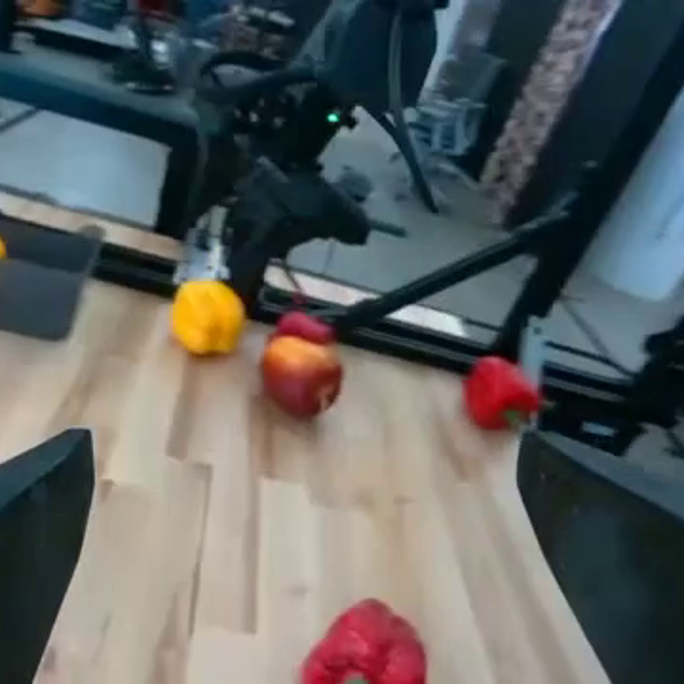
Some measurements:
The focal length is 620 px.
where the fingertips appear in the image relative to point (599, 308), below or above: Below.
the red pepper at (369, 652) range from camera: 14 inches.
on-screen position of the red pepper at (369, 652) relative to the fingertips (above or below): Below.
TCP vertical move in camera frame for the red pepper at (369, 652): Down.
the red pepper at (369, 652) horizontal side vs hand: Right.
